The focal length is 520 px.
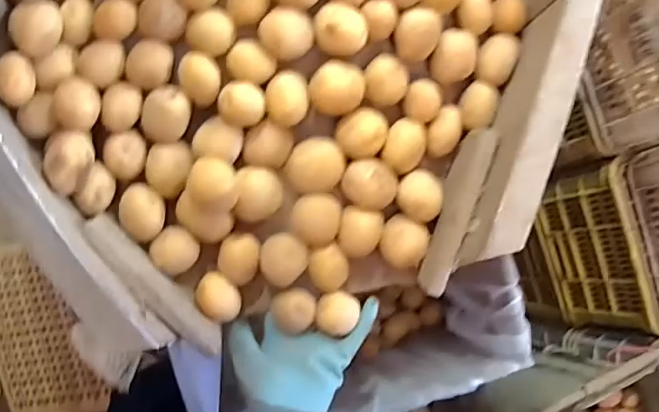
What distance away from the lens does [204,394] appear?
0.577 m

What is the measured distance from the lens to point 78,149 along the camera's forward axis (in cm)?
39.4

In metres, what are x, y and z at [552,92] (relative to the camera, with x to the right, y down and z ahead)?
(0.193, -0.099, 0.414)

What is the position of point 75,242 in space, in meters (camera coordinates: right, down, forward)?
(-0.207, 0.031, 0.384)

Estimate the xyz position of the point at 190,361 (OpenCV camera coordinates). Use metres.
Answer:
(-0.167, 0.178, 0.569)

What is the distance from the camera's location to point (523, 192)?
421mm

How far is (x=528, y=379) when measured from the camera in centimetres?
82.8

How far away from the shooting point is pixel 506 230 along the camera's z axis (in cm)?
42.5

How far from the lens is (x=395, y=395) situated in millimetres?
635

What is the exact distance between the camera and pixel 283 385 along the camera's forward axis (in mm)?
455

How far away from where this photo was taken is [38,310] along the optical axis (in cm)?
92.3

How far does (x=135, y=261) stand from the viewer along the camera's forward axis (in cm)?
42.8
